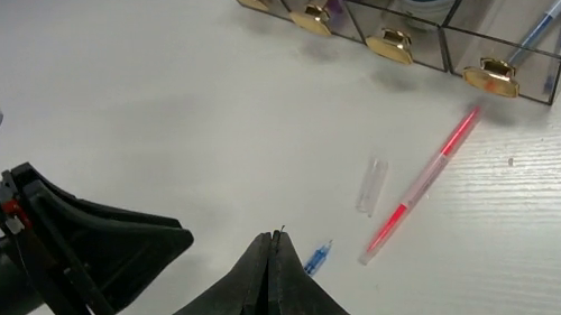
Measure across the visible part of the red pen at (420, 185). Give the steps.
Real size ≈ 14.7 cm
Opposite edges: (361, 262), (479, 109)
Apparent size = √((479 - 361)² + (262 - 109)²) = 193 px
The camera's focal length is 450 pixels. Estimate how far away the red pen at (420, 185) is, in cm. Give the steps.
Distance = focal length · real size / apparent size = 450 · 14.7 / 193 = 34.3 cm
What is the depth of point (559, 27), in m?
0.325
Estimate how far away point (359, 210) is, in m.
0.355
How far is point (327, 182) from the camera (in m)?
0.373
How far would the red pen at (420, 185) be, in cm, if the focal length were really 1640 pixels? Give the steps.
Distance = focal length · real size / apparent size = 1640 · 14.7 / 193 = 124.9 cm
